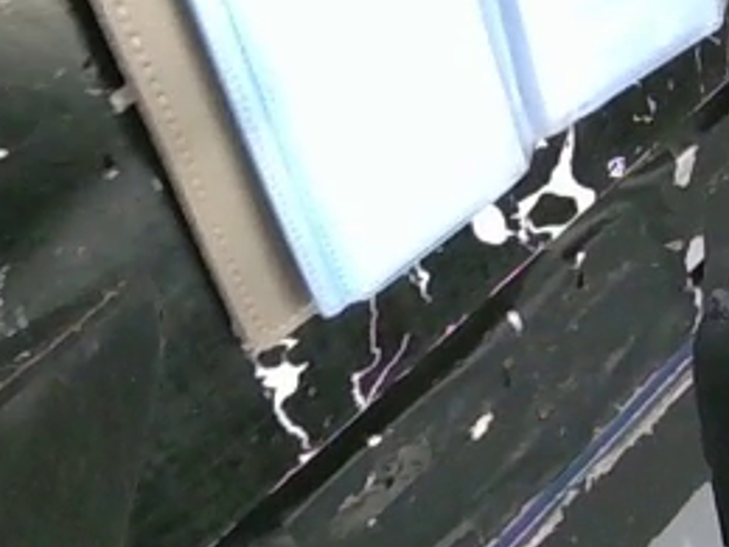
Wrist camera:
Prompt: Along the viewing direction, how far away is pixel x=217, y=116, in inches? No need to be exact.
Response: 8 in.

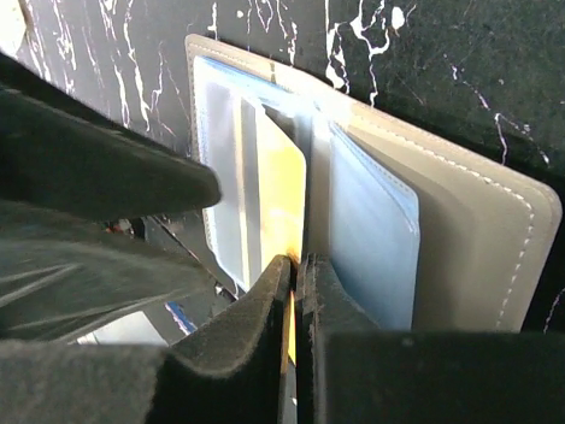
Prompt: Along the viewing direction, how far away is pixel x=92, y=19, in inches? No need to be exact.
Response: 12 in.

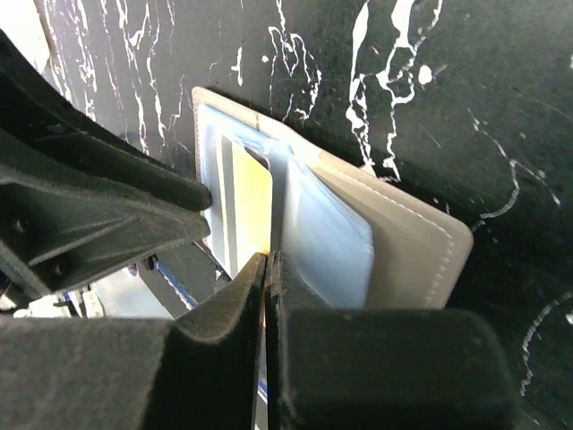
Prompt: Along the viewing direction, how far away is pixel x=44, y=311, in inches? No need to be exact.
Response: 46 in.

